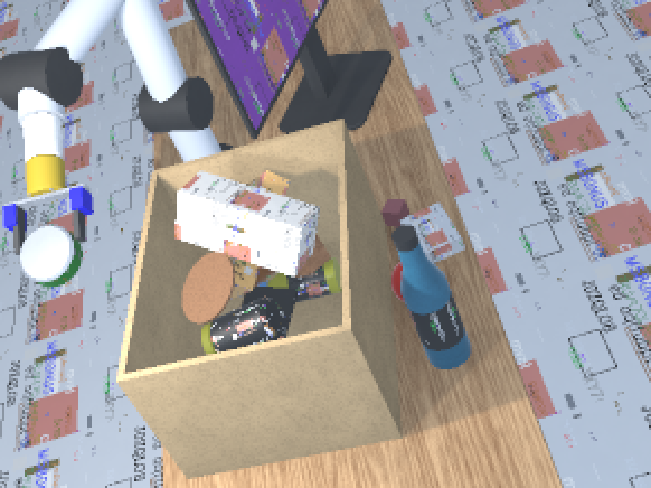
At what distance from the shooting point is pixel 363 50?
201.2cm

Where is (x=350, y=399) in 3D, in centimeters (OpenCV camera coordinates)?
(2.9, 19.1, 130.5)

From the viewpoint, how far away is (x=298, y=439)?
1.363m

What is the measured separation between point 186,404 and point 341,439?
8.14 inches

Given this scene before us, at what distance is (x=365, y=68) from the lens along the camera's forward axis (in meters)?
1.950

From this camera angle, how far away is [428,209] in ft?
5.265

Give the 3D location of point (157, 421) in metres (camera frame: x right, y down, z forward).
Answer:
(-0.215, 0.226, 1.335)

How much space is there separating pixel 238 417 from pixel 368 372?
18.3 cm

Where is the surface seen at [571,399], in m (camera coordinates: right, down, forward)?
(0.537, 0.341, 2.356)

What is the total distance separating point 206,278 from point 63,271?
0.202 metres

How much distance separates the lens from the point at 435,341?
137.6 centimetres

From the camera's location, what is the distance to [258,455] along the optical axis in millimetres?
1386

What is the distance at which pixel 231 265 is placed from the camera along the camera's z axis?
1394mm

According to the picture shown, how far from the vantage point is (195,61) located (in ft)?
7.176

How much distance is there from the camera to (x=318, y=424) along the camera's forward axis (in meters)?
1.340
